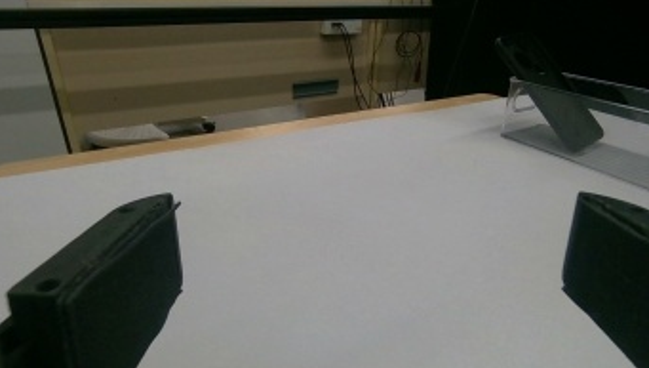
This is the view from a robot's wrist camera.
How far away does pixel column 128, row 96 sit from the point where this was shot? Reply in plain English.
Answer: Along the camera's viewing axis, pixel column 128, row 96 is 137.1 centimeters out.
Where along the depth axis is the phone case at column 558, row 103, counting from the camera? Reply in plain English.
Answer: The estimated depth of the phone case at column 558, row 103 from the camera is 45.0 centimeters.
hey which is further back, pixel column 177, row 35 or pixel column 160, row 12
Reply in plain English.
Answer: Of pixel column 177, row 35 and pixel column 160, row 12, the more remote from the camera is pixel column 177, row 35.
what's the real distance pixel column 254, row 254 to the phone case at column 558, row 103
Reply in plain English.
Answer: The actual distance between pixel column 254, row 254 and the phone case at column 558, row 103 is close to 37.1 centimeters.
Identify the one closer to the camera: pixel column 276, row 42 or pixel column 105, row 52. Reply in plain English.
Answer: In this photo, of pixel column 276, row 42 and pixel column 105, row 52, the one closer to the camera is pixel column 105, row 52.
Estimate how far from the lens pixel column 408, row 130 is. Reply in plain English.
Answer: In this image, the depth of pixel column 408, row 130 is roughly 53.6 centimeters.
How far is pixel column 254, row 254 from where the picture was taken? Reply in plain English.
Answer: Looking through the camera, pixel column 254, row 254 is about 29.1 centimeters away.
